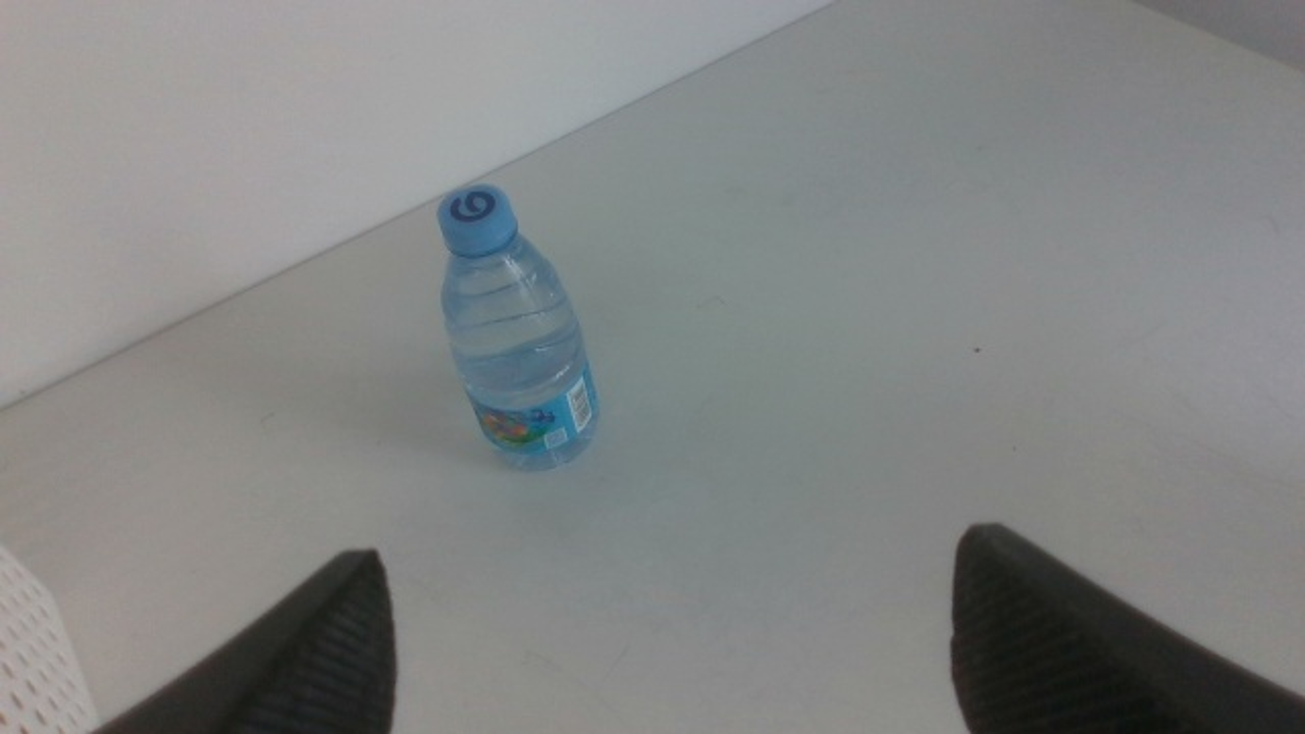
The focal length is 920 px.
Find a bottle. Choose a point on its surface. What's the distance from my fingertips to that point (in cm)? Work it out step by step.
Where the fingertips would meet: at (691, 592), depth: about 11.9 cm
Bottle: at (510, 317), depth: about 42.1 cm
Forward = object depth - fingertip depth = 42.1 - 11.9 = 30.2 cm
Right of the fingertips: about -7.3 cm
Down from the fingertips: about -5.3 cm
Distance = sqrt(forward^2 + right^2 + down^2) = sqrt(30.2^2 + (-7.3)^2 + (-5.3)^2) = 31.5 cm
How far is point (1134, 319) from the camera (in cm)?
52.4
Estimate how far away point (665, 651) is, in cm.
42.2
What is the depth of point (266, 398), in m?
0.549
